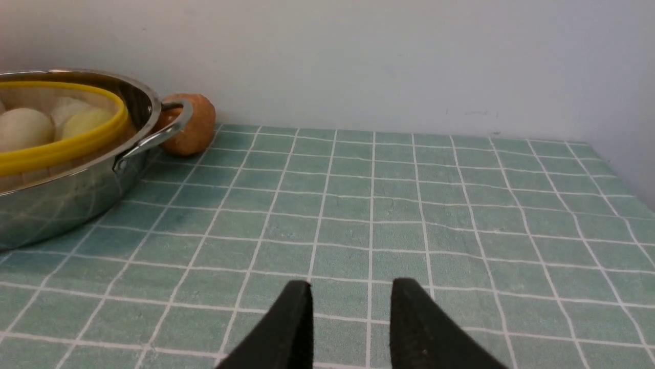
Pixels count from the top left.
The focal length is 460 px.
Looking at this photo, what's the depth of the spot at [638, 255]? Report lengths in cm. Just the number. 37
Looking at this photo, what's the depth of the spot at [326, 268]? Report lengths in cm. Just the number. 36
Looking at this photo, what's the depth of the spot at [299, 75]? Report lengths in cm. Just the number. 53
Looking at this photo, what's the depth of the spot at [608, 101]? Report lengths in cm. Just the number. 52
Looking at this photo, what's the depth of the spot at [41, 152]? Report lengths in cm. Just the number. 35
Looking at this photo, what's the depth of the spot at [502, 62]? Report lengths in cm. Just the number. 50
